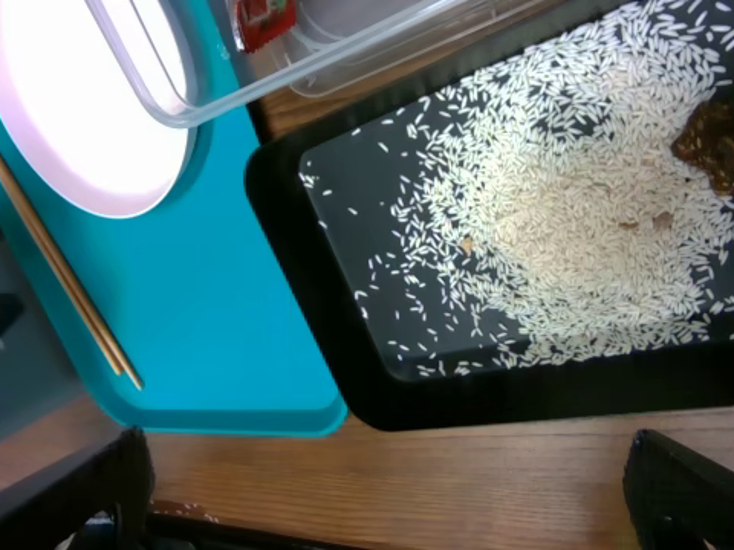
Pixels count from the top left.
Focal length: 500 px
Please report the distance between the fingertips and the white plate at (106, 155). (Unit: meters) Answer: 0.353 meters
